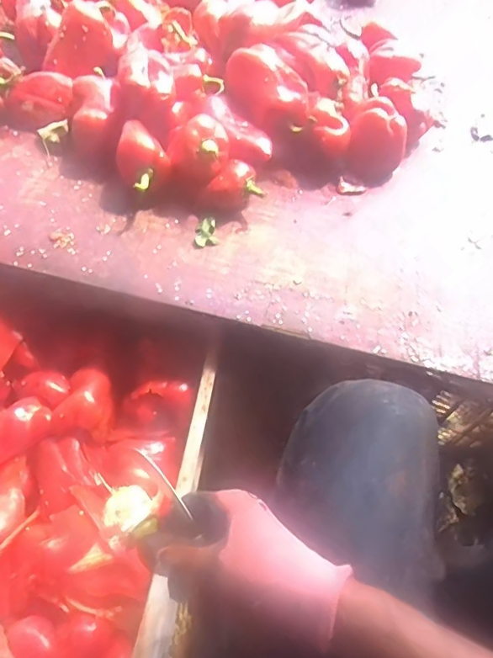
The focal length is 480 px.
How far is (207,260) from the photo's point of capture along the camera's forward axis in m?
0.616

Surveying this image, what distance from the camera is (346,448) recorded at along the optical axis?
41.3 centimetres

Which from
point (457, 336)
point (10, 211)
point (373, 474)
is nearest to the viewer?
point (373, 474)

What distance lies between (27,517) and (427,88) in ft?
3.155

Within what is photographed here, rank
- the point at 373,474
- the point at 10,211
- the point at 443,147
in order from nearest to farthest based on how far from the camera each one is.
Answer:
the point at 373,474, the point at 10,211, the point at 443,147

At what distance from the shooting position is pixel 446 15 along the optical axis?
3.658 feet

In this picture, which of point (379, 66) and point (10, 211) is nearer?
point (10, 211)

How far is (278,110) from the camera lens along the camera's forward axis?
0.660 meters

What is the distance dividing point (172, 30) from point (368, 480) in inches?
30.48

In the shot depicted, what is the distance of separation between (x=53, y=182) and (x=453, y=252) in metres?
0.566

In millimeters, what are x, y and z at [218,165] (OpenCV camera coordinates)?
(-38, -219, 637)

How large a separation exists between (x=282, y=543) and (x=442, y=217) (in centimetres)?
53.3

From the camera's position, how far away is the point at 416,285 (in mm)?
613

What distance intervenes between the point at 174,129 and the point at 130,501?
51.8cm

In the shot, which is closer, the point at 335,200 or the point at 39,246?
the point at 39,246

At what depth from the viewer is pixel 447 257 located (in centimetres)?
63.5

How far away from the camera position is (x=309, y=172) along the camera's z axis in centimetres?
71.5

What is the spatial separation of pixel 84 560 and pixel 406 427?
1.172 ft

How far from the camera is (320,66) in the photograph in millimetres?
690

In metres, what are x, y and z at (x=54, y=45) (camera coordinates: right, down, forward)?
(-0.300, -0.442, 0.744)

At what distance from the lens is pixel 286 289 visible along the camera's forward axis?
60.0 centimetres

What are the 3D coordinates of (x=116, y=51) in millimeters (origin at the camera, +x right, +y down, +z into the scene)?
(-219, -468, 804)

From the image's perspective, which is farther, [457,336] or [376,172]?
[376,172]
